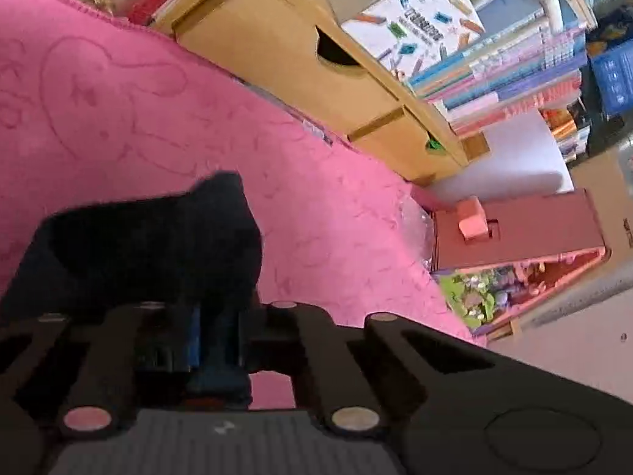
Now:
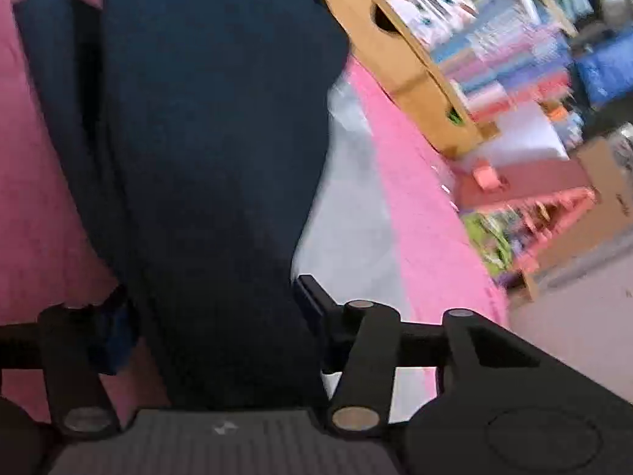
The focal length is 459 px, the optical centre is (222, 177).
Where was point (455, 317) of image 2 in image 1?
on the gripper
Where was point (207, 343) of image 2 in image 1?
out of view
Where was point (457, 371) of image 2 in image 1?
on the gripper
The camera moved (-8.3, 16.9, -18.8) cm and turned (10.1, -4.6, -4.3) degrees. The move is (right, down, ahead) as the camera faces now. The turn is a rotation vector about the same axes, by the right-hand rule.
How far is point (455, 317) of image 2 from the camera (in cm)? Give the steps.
Same point in image 1: it moves with the camera, so can't triangulate
Depth by eye ≈ 8.7 cm
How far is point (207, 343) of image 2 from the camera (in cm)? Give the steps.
Same point in image 1: out of view, so can't triangulate
Depth by eye ≈ 13.1 cm
